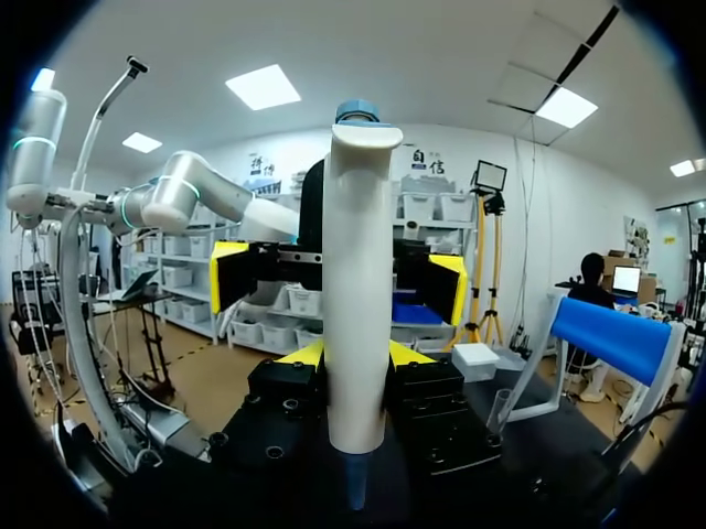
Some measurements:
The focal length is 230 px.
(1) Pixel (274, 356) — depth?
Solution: 6.9 ft
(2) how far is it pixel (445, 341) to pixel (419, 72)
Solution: 8.1 ft
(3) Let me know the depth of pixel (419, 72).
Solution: 4.8 ft
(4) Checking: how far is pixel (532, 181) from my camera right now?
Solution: 7.0 ft
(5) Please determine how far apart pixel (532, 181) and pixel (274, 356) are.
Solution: 11.6 ft
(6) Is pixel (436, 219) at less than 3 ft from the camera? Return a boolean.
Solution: False
